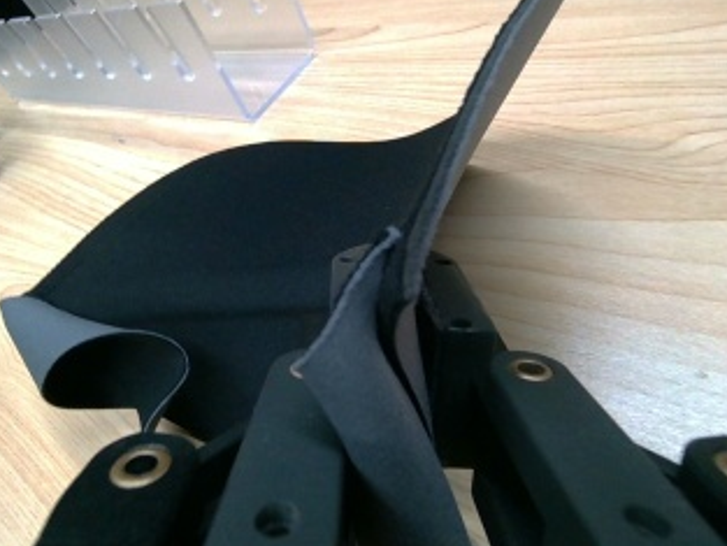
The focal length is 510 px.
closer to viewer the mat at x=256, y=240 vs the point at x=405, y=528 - The point at x=405, y=528
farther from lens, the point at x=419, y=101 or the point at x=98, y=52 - The point at x=98, y=52
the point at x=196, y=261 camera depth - 20 centimetres
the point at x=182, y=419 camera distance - 17 centimetres
